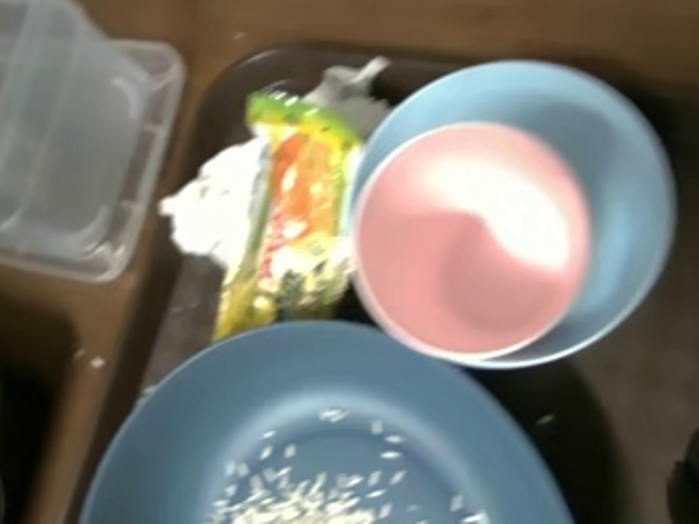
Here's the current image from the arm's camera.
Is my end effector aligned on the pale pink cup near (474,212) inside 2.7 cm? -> No.
